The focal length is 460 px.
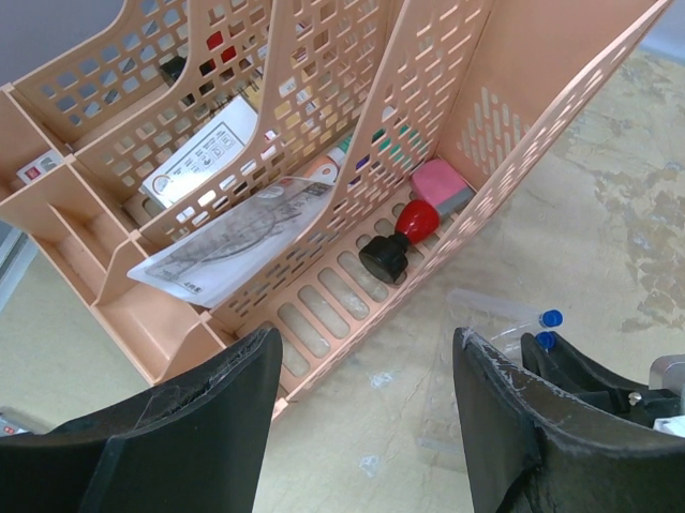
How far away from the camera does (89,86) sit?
0.426m

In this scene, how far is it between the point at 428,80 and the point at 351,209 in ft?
0.412

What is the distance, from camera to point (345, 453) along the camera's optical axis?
38.2 centimetres

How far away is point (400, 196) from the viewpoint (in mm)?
444

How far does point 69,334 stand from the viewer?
1.347ft

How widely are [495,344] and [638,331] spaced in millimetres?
142

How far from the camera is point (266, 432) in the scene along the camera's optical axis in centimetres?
13.3

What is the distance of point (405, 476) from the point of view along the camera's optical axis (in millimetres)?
376

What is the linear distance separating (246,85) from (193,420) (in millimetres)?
406

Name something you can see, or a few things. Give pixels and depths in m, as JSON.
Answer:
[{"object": "red-handled stamp", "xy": [400, 240], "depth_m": 0.405}]

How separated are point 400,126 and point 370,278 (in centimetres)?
15.6

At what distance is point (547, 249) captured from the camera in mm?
434

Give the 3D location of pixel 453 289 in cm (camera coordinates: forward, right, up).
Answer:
(42.2, 10.5, -3.1)

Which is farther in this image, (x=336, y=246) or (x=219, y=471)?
(x=336, y=246)

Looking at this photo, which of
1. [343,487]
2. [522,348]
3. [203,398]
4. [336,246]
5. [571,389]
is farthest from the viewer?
[336,246]

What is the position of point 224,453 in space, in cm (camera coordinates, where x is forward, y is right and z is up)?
(10.0, -2.5, -4.2)

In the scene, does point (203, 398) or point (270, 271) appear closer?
point (203, 398)

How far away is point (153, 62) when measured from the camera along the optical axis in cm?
44.9
